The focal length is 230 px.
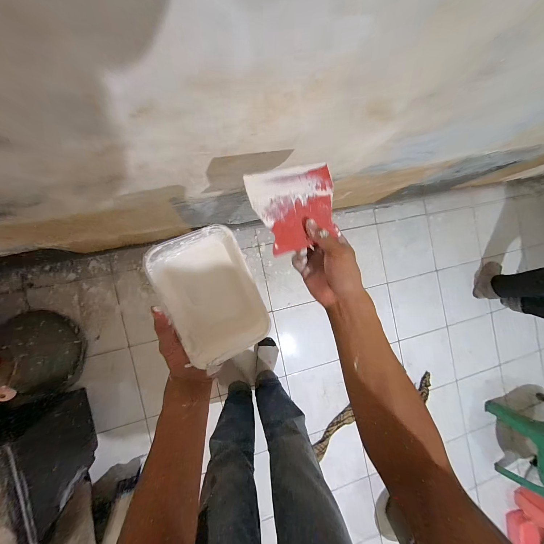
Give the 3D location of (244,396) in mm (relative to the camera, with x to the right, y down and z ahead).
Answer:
(-107, 493, 918)

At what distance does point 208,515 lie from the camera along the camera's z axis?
48.0 cm

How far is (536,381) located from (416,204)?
118.0 centimetres

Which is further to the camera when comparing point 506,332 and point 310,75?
point 506,332

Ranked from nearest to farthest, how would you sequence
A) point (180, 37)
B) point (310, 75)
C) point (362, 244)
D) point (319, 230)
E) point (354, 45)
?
point (180, 37) < point (354, 45) < point (310, 75) < point (319, 230) < point (362, 244)

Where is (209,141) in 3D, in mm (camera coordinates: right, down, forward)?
(-85, -177, 314)

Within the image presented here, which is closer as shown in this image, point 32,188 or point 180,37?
point 180,37

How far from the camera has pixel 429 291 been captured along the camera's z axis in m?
1.20

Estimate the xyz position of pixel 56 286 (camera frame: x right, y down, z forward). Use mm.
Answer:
(-793, 53, 854)

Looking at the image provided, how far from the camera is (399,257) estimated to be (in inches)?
46.89

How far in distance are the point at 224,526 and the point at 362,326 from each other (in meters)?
0.53

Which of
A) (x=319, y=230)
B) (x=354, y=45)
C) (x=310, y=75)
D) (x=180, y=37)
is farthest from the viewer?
(x=319, y=230)

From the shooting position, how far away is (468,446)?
121.5 cm

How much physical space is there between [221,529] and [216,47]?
75.6cm

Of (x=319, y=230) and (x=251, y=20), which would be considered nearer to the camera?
(x=251, y=20)

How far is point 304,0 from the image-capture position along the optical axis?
174 millimetres

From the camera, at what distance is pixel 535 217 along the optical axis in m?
1.21

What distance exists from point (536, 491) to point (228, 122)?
2052 mm

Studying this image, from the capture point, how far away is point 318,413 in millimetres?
1055

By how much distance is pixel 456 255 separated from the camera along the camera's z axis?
117.6 cm

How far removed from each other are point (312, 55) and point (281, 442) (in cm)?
78.2

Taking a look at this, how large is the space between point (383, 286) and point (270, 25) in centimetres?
112.4

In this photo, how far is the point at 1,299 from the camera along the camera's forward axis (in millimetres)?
819
